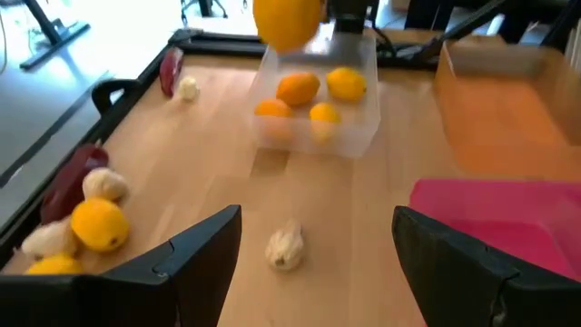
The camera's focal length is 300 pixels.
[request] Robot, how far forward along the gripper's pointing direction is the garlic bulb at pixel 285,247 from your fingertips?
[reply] 15.5 centimetres
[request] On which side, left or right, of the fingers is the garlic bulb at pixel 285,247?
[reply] Left
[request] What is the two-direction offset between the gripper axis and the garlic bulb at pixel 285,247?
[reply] Left: 1.8 centimetres / down: 12.3 centimetres
